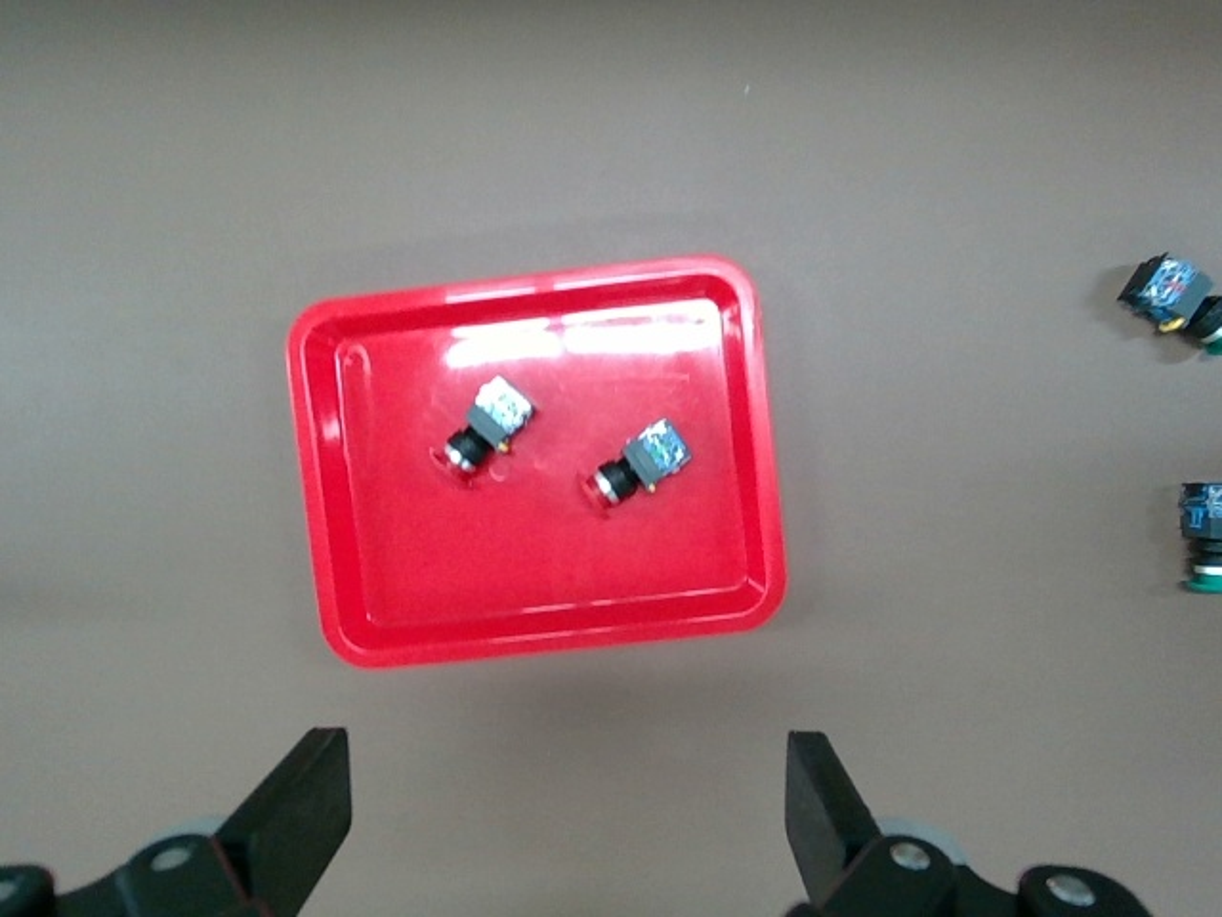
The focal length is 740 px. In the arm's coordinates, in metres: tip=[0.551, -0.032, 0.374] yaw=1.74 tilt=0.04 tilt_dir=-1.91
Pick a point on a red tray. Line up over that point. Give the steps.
Red tray: at (342, 486)
Where the gripper would land: (620, 514)
Gap right in the image ≈ -0.204 m
Gap up in the image ≈ 0.026 m
Image right, in the arm's axes = (cos(yaw), sin(yaw)) = (cos(1.74), sin(1.74)) = (-0.168, 0.986)
Image up, in the arm's axes = (-sin(yaw), cos(yaw)) = (-0.986, -0.168)
Move = gap right · image right + gap up · image up = -0.204 · (-0.168, 0.986) + 0.026 · (-0.986, -0.168) = (0.009, -0.206) m
Goal = tip + move = (0.551, -0.032) + (0.009, -0.206) = (0.560, -0.238) m
Distance to move = √(0.009² + (-0.206)²) = 0.206 m
Lined up before moving (within 0.02 m)? 0.206 ≥ 0.02, so no
